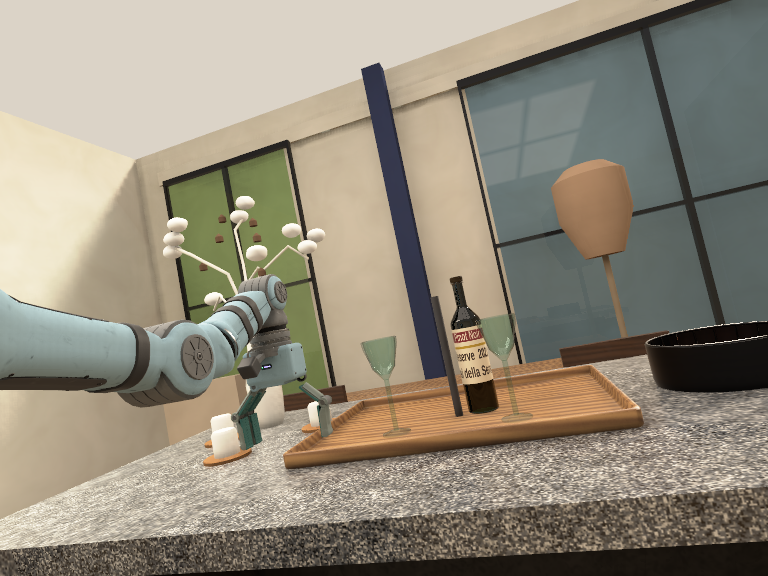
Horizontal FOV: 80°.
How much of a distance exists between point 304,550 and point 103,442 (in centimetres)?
291.6

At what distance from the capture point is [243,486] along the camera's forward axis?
3.067 feet

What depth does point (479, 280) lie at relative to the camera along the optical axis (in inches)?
117.74

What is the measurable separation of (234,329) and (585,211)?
76.42 inches

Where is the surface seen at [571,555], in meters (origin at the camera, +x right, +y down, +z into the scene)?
(0.597, 0.851, 1.453)

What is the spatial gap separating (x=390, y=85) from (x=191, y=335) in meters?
3.075

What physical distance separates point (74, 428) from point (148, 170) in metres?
2.052

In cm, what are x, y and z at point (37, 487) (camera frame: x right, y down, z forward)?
(-192.0, 110.5, 253.0)

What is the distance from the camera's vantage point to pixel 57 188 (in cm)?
304.0

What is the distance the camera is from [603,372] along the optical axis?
1.341 meters

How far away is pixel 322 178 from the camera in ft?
10.865

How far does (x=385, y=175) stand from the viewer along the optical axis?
2.972 metres

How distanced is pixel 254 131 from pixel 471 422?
3091 millimetres

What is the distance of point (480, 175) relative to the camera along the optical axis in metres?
2.883

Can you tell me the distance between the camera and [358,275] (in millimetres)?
3222

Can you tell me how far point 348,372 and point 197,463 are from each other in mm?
2019

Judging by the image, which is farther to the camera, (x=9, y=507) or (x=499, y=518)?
(x=9, y=507)

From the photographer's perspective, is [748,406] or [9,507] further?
[9,507]

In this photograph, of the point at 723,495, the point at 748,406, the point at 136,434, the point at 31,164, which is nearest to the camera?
the point at 723,495

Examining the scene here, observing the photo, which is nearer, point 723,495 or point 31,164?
point 723,495

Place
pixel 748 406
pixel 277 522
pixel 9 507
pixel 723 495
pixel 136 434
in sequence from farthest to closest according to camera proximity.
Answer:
pixel 136 434 > pixel 9 507 > pixel 748 406 > pixel 277 522 > pixel 723 495

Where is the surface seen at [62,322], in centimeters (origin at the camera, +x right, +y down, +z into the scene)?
(-25.7, 2.8, 36.5)

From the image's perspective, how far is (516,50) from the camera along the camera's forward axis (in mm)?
2914
